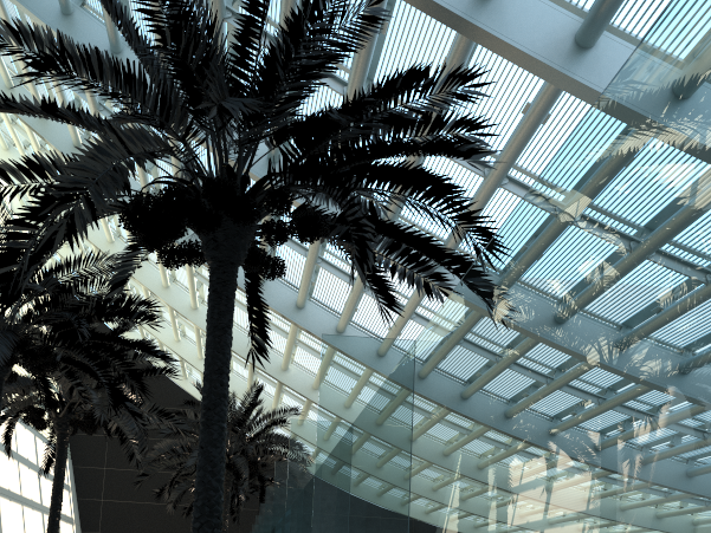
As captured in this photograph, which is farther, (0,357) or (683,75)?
(0,357)

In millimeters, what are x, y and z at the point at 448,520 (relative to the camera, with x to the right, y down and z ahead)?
(400, 1077, 4323)

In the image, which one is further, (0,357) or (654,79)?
(0,357)

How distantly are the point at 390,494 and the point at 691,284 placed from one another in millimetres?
3353

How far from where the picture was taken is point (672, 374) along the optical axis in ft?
7.39

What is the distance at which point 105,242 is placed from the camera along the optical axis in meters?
27.4

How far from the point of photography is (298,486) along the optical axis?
8.07 m

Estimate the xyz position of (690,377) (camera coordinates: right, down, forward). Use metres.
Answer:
(0.68, 0.23, 2.16)

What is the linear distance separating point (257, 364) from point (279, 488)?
1610 cm

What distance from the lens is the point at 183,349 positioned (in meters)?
32.9

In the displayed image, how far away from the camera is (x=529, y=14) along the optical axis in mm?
9569

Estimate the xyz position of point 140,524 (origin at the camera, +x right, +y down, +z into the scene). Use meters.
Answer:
(-8.04, 9.61, 37.30)

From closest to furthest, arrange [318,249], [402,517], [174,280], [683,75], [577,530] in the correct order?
[683,75]
[577,530]
[402,517]
[318,249]
[174,280]

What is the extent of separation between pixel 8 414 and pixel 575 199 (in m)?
16.5

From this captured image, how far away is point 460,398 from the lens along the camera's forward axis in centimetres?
432

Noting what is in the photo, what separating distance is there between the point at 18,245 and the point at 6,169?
4.95ft

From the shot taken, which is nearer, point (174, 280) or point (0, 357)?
point (0, 357)

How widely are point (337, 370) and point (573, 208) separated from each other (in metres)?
2.62

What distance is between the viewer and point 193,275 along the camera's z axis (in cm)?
2433

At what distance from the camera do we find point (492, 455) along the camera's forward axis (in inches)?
146

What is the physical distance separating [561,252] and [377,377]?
8.19ft

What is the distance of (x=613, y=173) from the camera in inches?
109

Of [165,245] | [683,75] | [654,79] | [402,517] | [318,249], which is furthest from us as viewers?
[318,249]
